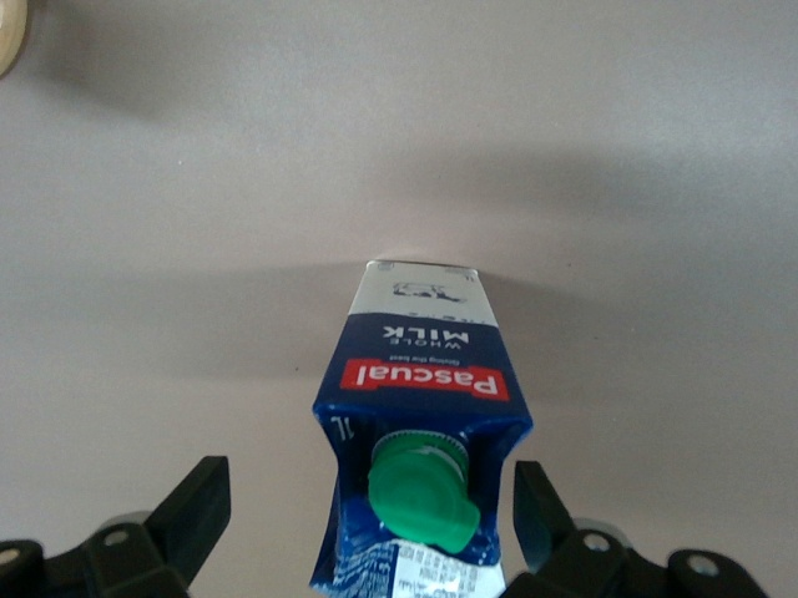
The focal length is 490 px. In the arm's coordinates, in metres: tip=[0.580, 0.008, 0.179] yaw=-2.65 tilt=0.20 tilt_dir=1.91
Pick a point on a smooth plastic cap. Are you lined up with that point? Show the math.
Smooth plastic cap: at (419, 467)
Spot straight below the gripper: (372, 486)
Error right in the picture ≈ 0.016 m
Error up in the picture ≈ 0.019 m
Picture right, in the arm's axes = (cos(yaw), sin(yaw)) = (cos(-2.65), sin(-2.65)) = (-0.882, -0.472)
Picture up, in the arm's axes = (-sin(yaw), cos(yaw)) = (0.472, -0.882)
Move = error right * picture right + error up * picture up = 0.016 * (-0.882, -0.472) + 0.019 * (0.472, -0.882) = (-0.005, -0.024) m
New position = tip + move = (0.580, 0.008) + (-0.005, -0.024) = (0.575, -0.016) m
Length of the move = sqrt((-0.005)^2 + (-0.024)^2) = 0.025 m
Lined up (within 0.02 m)? 0.025 >= 0.02, so no
